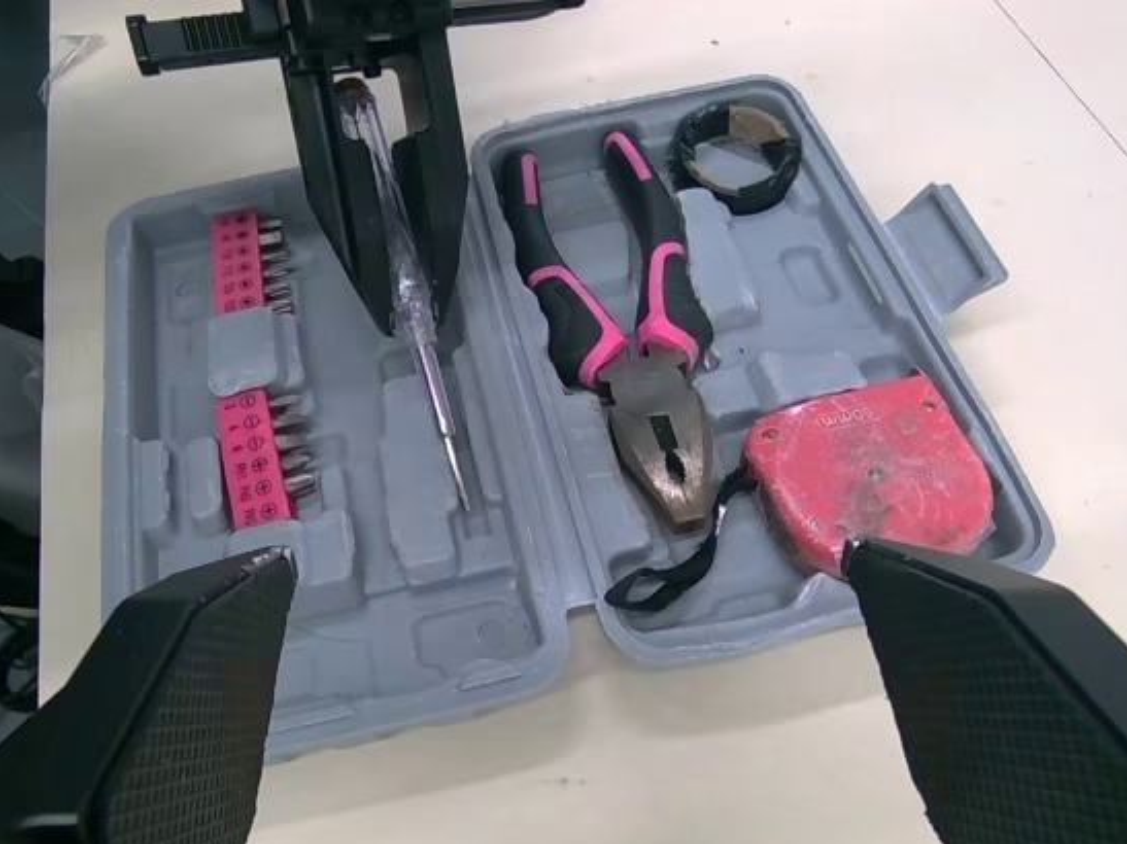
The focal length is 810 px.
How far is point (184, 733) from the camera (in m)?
0.07
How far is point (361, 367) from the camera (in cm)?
25.4
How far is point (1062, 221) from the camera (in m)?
0.28
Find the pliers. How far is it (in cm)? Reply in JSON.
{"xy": [656, 410], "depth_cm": 23.2}
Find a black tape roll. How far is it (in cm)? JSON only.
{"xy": [746, 124], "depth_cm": 28.8}
